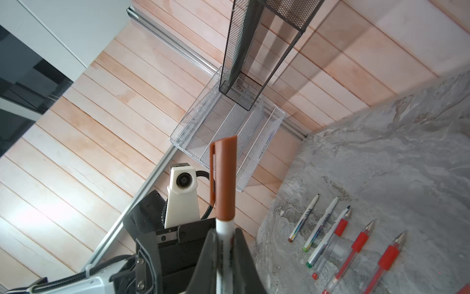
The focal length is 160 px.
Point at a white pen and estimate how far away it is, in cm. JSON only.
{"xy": [322, 222], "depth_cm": 35.5}
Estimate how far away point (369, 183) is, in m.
0.310
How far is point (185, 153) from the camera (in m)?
0.623
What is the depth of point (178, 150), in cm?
68.2
